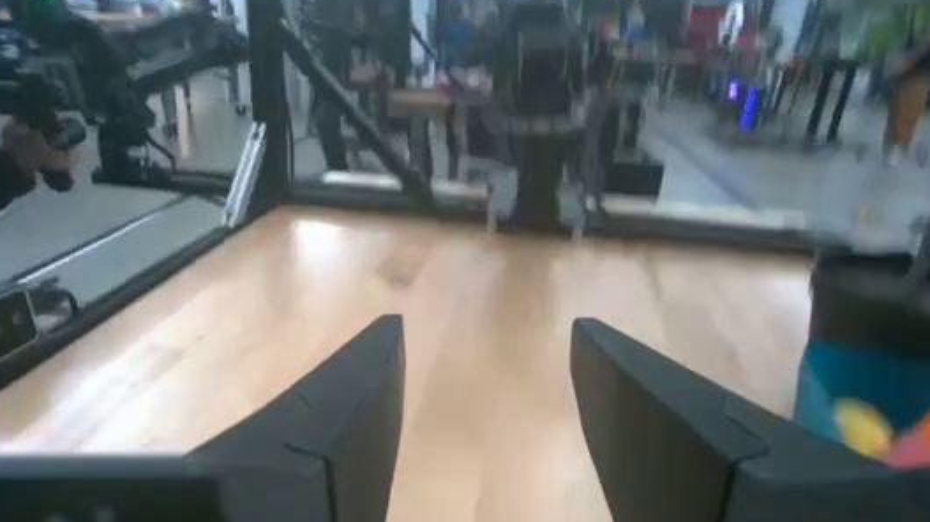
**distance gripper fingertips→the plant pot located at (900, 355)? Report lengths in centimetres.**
37.8

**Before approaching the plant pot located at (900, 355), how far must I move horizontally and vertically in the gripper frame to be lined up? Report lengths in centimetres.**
right 28.3 / down 12.4

